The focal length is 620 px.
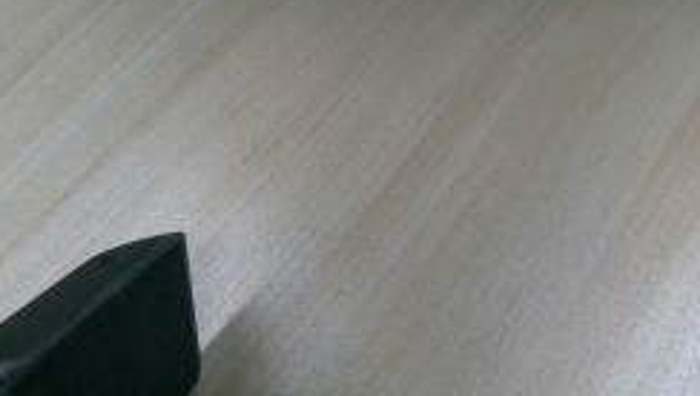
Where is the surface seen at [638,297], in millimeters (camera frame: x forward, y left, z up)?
(95, -47, -16)

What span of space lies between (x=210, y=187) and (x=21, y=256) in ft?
0.108

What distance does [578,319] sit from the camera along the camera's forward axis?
95 millimetres

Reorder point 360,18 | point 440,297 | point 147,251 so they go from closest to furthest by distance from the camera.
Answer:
point 147,251
point 440,297
point 360,18

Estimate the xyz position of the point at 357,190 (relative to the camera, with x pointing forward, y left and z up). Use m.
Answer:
(0.111, -0.002, 0.001)

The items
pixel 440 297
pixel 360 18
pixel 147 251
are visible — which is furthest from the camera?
pixel 360 18

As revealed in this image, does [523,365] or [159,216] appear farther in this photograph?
[159,216]

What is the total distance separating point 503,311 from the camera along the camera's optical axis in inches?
3.83

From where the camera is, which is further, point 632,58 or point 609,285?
point 632,58

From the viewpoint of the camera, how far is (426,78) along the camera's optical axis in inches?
4.77

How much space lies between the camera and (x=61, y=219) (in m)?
0.116

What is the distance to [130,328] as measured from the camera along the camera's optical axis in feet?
0.233

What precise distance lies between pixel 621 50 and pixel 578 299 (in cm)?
5.5

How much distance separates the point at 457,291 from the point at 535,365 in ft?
0.056

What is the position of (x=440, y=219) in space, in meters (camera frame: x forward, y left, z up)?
(0.107, -0.016, -0.004)

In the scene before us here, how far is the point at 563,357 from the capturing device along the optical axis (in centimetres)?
9.3

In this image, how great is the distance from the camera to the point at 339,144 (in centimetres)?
11.6

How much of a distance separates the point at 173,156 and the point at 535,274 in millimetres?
68

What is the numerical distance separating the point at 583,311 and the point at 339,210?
44mm

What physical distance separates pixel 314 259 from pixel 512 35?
0.061m

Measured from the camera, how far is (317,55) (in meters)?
0.127

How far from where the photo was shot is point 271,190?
0.372 feet

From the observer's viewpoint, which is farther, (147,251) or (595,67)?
(595,67)
